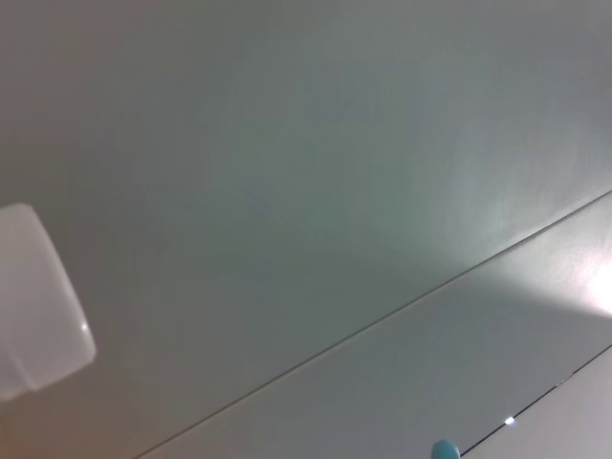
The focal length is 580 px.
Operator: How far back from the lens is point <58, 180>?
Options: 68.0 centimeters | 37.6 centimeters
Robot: 37.6 centimeters
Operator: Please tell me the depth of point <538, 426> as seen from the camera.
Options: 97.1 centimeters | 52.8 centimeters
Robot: 97.1 centimeters
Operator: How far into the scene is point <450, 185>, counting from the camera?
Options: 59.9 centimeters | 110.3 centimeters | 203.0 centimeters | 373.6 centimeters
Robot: 59.9 centimeters
